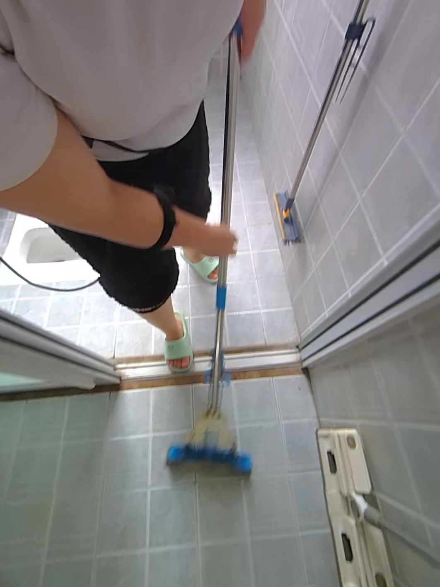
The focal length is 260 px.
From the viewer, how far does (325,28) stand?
62.9cm

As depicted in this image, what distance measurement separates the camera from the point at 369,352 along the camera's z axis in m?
0.58

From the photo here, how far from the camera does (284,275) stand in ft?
3.62

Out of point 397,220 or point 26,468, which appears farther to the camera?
point 26,468

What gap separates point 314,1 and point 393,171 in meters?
0.59

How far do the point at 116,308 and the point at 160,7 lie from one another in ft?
3.30

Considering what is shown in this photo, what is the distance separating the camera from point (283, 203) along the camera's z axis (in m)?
0.92

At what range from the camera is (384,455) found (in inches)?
21.51

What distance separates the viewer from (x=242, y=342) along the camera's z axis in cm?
100.0

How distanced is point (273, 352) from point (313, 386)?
180 millimetres

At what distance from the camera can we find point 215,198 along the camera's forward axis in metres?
0.76

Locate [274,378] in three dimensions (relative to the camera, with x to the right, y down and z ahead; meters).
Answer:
(0.201, 0.311, 0.937)

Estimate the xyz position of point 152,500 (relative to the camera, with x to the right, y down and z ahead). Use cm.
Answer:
(-20.9, 63.9, 79.1)

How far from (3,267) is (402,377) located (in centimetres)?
149.3

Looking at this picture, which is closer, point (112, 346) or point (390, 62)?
point (390, 62)

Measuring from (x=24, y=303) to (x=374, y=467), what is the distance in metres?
1.31

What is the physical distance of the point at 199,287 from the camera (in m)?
1.09

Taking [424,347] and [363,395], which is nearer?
[424,347]

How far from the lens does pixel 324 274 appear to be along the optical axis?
2.505 feet

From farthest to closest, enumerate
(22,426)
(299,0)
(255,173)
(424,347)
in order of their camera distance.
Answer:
(255,173) > (22,426) > (299,0) > (424,347)

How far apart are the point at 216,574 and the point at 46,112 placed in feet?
3.53

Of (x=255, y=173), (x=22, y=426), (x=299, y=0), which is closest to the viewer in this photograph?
(x=299, y=0)

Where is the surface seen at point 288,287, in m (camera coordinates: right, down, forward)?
(0.288, -0.027, 1.077)
